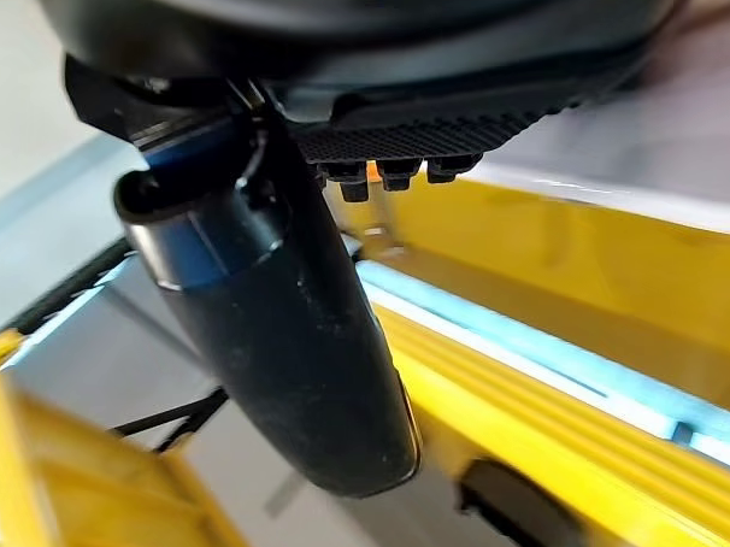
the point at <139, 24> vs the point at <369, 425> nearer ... point at <139, 24>
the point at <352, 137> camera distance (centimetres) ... 6.8
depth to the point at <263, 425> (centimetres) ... 7.8
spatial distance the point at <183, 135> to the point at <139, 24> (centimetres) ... 1.6
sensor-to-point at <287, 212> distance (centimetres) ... 6.1
